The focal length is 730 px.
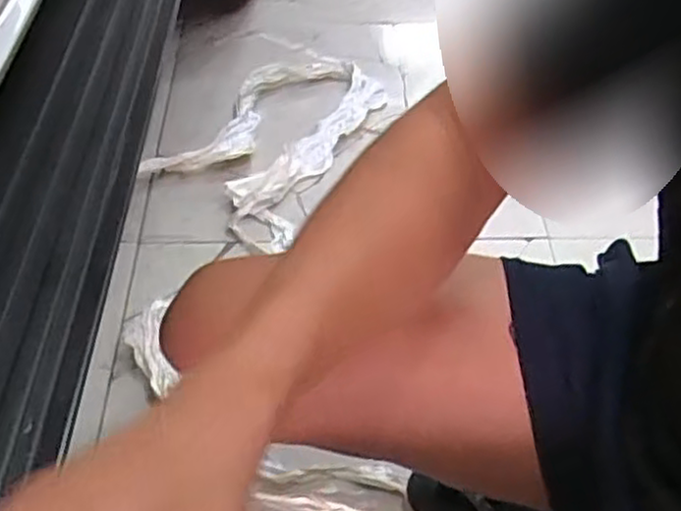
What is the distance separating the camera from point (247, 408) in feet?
0.986

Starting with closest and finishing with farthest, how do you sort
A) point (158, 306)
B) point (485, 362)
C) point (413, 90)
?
point (485, 362) → point (158, 306) → point (413, 90)

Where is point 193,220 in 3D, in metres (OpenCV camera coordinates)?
(-0.218, -0.052, 1.079)

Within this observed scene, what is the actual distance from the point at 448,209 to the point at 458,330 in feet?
0.534

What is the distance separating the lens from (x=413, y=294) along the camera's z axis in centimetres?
40.3

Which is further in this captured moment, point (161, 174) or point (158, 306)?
point (161, 174)

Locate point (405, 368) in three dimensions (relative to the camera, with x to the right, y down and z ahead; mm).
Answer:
(48, 83, 539)

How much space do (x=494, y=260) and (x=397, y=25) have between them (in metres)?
1.003

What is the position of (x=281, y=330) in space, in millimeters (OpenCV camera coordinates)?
(-27, 34, 328)

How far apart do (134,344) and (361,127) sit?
1.799ft

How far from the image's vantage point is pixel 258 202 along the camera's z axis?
3.600ft

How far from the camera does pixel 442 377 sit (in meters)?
0.541

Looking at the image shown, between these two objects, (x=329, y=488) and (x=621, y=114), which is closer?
(x=621, y=114)

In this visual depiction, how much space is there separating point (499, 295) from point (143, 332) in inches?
19.00

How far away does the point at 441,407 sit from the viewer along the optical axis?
0.549 meters

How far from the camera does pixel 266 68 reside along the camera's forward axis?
4.262 feet

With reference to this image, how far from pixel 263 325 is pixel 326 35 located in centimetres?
119.6

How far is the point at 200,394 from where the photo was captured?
0.305 m

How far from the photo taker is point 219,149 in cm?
113.4

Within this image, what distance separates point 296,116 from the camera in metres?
1.232

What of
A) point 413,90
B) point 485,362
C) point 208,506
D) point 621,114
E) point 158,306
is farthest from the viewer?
point 413,90

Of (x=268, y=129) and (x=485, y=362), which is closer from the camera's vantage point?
(x=485, y=362)

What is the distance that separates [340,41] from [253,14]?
7.91 inches
